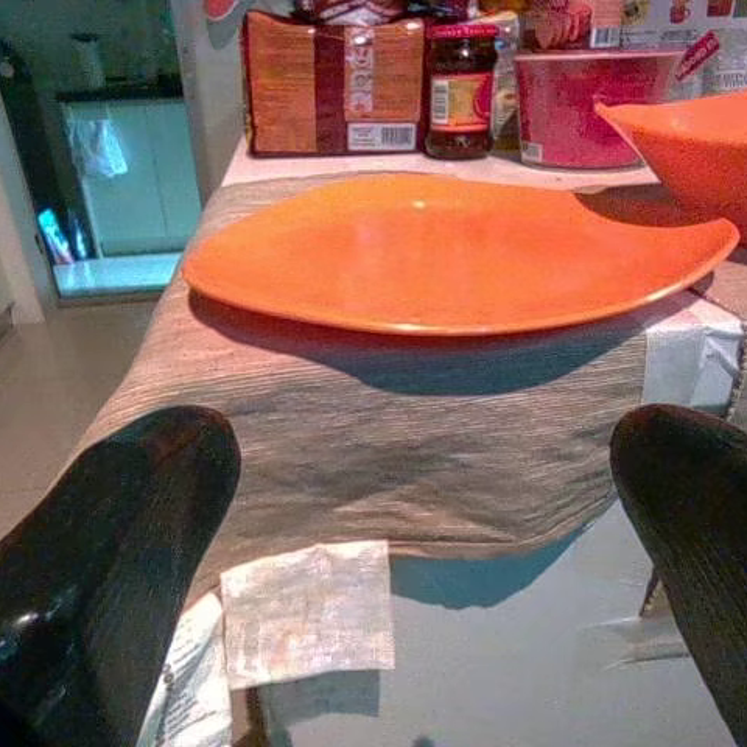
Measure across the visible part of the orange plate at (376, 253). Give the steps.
Actual size ≈ 21.5 cm
Opposite edges: (193, 245), (715, 268)
Size in the image = sqrt((715 - 193)^2 + (268 - 245)^2) = 523 px
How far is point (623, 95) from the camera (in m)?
0.466
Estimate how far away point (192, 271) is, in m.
0.239
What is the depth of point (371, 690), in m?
0.338
